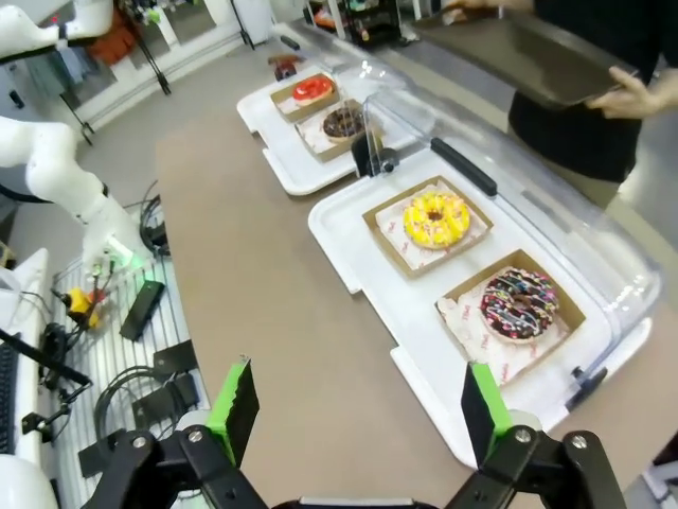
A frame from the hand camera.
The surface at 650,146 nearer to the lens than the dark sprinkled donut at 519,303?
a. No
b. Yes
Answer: a
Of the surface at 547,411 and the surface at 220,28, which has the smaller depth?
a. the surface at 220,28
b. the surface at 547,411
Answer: b
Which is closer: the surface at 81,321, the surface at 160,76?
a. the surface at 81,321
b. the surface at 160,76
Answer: a
